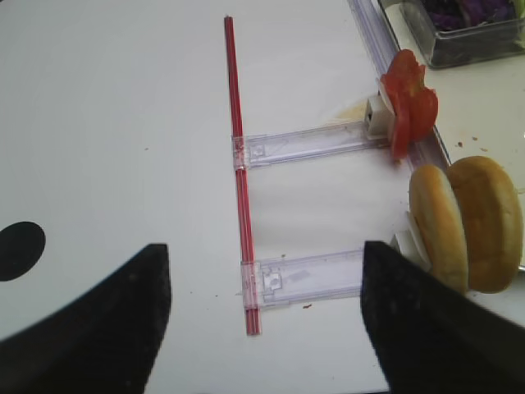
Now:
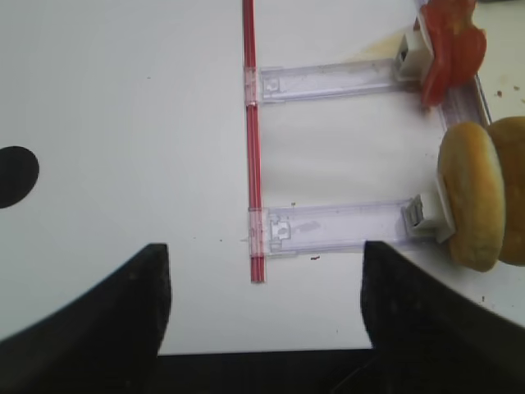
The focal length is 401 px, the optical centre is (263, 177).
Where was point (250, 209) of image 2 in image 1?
[243, 263]
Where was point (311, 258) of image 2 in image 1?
[303, 307]
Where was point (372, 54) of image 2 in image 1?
[344, 119]
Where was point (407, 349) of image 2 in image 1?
on the gripper
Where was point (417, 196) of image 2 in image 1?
[394, 236]
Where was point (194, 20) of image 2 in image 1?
[187, 101]
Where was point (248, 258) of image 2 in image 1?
[243, 310]
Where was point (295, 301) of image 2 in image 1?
[291, 350]
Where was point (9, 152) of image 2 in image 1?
[16, 228]
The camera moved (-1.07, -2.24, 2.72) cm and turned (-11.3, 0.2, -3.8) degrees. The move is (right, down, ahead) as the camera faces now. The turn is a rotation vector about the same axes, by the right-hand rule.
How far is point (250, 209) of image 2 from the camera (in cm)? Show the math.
In image 1: (243, 263)
Lens distortion: small
Corrected for the turn = (243, 263) rotated by (11.3, -0.2, 3.8) degrees = (239, 181)
Disparity in y = 181 − 209 = -28 px
Pixels from centre = 181 − 177 = 4 px
Depth = (focal length × move down − pixels from centre × move ahead) / disparity = (401 × (-2.24) − 4 × 2.72) / (-28) = (-898.24 − 10.88) / (-28) = -909.12 / (-28) = 32.5 cm
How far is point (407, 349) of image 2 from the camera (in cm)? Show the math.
In image 1: it moves with the camera, so can't triangulate
Estimated depth ≈ 8.8 cm
